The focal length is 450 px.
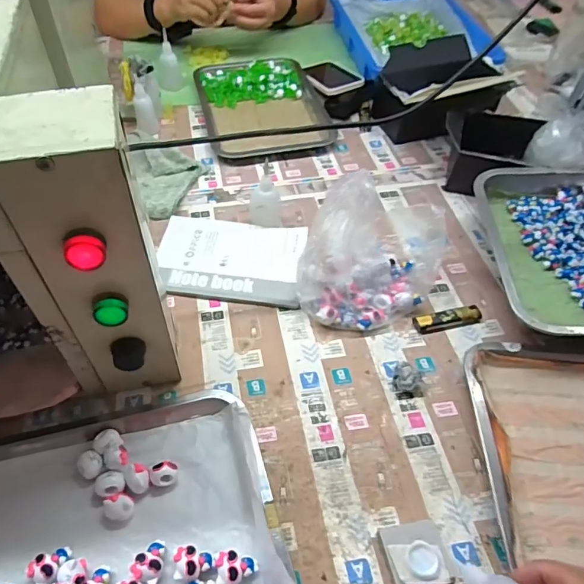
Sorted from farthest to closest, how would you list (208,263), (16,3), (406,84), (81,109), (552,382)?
1. (406,84)
2. (208,263)
3. (552,382)
4. (16,3)
5. (81,109)

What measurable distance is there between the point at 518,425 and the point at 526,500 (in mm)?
73

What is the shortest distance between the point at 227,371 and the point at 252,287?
121 mm

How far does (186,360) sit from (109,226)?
0.731 ft

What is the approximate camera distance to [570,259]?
58.3 centimetres

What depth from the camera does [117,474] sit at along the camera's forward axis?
38.4 cm

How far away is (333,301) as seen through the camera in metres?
0.542

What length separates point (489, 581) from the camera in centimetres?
32.2

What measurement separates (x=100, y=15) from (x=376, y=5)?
0.593 m

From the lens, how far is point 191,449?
0.417 meters

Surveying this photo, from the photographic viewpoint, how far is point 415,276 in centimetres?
56.4

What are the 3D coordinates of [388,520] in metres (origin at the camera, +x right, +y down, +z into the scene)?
(0.087, 0.209, 0.402)

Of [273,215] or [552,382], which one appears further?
[273,215]

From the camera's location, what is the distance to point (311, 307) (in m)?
0.542

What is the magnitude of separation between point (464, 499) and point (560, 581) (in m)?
0.117

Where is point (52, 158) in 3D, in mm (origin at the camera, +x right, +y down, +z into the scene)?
(-143, -79, 261)

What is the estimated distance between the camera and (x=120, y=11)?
958 mm

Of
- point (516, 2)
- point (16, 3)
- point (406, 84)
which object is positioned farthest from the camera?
point (516, 2)

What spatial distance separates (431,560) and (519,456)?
0.147 m

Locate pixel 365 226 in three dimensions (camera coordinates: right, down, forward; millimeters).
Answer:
(81, -72, 530)

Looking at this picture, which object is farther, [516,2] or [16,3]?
[516,2]

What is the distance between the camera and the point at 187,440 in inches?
16.64
